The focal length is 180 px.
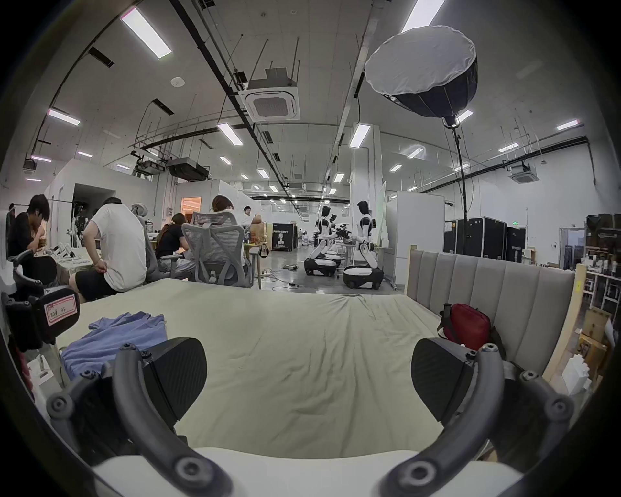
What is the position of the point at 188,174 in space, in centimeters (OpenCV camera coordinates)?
(-472.9, -286.3, 575.0)

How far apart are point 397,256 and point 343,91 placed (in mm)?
4451

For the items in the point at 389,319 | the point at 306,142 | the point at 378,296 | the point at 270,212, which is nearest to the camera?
the point at 389,319

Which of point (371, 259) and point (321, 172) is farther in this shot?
point (321, 172)

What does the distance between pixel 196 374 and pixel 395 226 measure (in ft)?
11.360

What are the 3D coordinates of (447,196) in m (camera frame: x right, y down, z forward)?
(5.858, -2.242, 6.289)

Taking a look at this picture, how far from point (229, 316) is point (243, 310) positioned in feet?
0.314

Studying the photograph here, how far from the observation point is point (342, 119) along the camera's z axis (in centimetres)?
411.5

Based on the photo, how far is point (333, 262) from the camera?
12.923 ft

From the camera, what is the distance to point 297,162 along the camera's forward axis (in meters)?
7.707

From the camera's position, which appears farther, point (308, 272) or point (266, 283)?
point (308, 272)

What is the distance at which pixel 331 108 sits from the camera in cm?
458.3

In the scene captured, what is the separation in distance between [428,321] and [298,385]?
723mm

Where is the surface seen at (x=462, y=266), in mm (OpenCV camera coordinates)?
(715, 85, 676)

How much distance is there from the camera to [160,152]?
4981mm

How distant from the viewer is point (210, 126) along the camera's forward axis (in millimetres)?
4397

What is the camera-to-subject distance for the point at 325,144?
21.229 feet

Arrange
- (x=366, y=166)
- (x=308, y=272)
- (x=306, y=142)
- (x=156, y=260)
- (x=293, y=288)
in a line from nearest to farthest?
(x=156, y=260)
(x=293, y=288)
(x=308, y=272)
(x=366, y=166)
(x=306, y=142)

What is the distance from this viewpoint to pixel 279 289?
9.454 feet

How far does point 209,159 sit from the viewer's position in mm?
6602

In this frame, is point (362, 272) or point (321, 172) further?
point (321, 172)

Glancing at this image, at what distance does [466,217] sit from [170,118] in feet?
25.739

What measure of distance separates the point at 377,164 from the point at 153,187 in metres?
8.715
